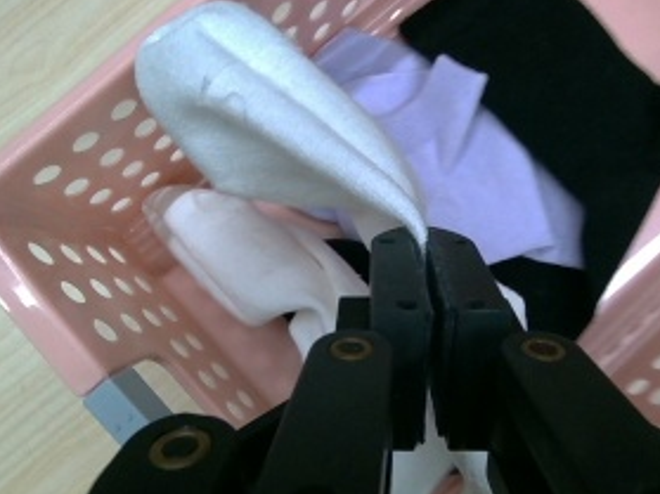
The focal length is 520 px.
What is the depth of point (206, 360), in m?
0.199
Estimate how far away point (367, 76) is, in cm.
21.8
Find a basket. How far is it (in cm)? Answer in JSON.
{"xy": [36, 249], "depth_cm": 15.2}
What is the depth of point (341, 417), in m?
0.062
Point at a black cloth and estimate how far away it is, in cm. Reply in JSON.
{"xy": [568, 83], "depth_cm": 21.9}
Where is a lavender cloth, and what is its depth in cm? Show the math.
Position in the image: (474, 166)
Endpoints: (378, 40), (537, 258)
Span in pixels = √((537 - 378)² + (258 - 40)²) = 270 px
True span ≈ 11.7 cm
Distance = focal length × true span / span in pixels = 520 × 11.7 / 270 = 22.5 cm
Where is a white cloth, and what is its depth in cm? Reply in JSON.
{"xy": [261, 107], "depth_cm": 11.6}
